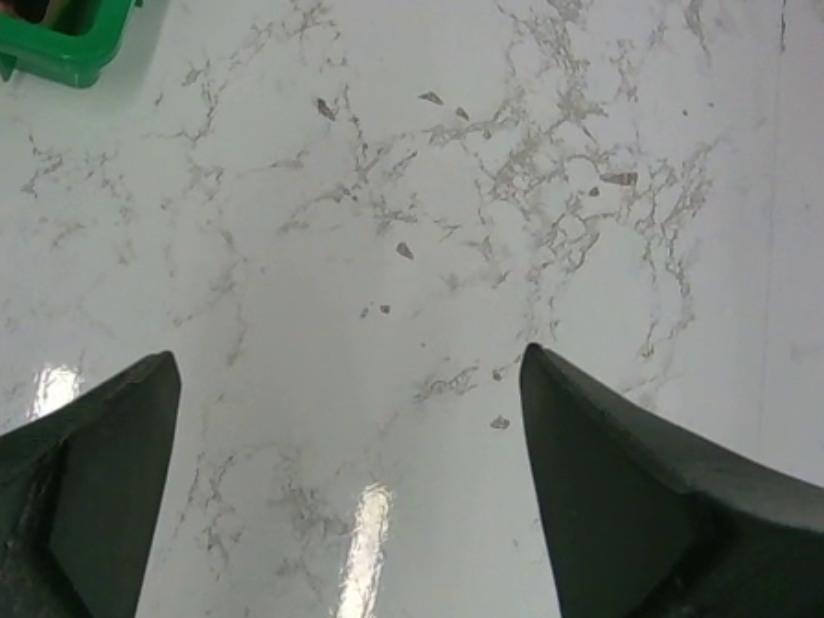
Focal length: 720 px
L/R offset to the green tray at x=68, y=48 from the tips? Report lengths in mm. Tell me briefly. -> Best guess: 115 mm to the left.
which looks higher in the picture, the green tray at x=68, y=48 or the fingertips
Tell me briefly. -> The green tray at x=68, y=48 is higher in the picture.
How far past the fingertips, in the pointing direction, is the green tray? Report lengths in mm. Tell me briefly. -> 180 mm ahead.
